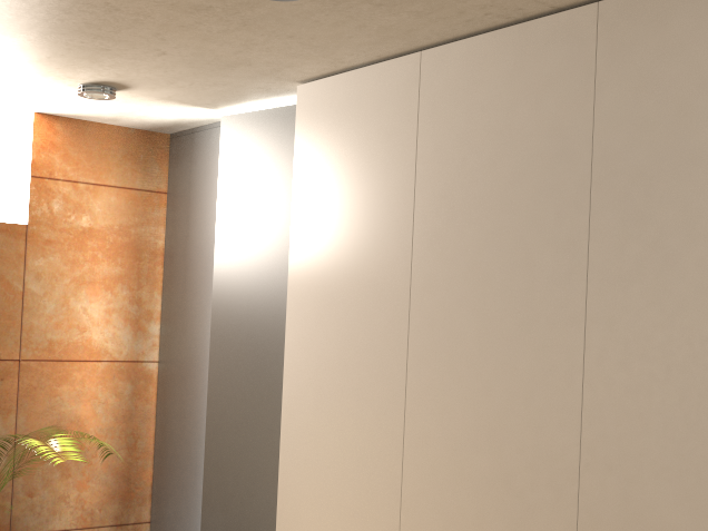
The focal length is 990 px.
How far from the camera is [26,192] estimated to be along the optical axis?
5.22m

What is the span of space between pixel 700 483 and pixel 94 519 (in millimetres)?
3690

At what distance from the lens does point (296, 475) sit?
4103mm

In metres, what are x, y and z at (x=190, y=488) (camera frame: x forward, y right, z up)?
(5.23, -0.87, -1.19)

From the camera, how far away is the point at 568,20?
3.13 m

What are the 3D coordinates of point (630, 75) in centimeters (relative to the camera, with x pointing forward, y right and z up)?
(293, 81, 56)

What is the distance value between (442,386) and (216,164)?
228 centimetres

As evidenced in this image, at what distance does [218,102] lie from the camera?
479 cm

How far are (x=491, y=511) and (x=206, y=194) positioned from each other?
8.85 feet

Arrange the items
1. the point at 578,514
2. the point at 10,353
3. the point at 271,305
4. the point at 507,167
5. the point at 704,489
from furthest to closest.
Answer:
the point at 10,353, the point at 271,305, the point at 507,167, the point at 578,514, the point at 704,489

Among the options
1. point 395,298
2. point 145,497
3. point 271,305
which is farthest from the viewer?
point 145,497

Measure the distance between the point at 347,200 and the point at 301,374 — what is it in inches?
30.0

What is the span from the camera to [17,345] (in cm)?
512

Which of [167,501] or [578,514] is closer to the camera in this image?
[578,514]

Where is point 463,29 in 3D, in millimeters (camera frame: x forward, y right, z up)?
(3434, 377, 812)

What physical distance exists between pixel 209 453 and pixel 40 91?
1936mm

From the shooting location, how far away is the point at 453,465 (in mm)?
3385

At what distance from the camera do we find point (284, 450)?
13.7ft

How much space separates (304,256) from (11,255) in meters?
1.84

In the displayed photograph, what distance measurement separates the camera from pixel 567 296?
3.05 metres

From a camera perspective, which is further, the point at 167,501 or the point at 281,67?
the point at 167,501

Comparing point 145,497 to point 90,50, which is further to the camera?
point 145,497

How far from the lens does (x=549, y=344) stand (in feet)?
10.1
